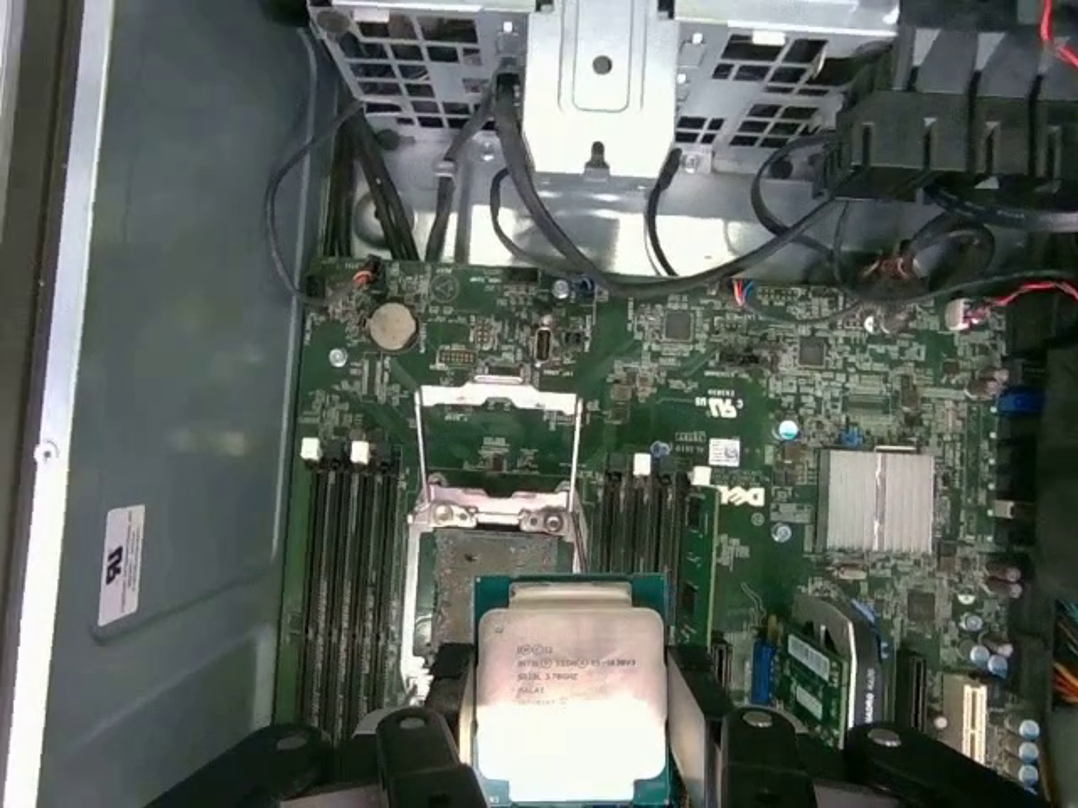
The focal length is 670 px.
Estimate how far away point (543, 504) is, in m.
0.28
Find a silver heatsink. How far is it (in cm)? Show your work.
Location: (878, 495)
Endpoints: (821, 499), (934, 504)
Size in the image = √((934 - 821)² + (504 - 499)²) = 113 px
True size ≈ 4.5 cm
Distance from the camera = focal length · true size / size in the image = 670 · 4.5 / 113 = 26.7 cm
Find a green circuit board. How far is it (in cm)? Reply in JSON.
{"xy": [694, 382], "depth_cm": 28.8}
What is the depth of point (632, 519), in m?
0.28
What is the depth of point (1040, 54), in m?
0.21
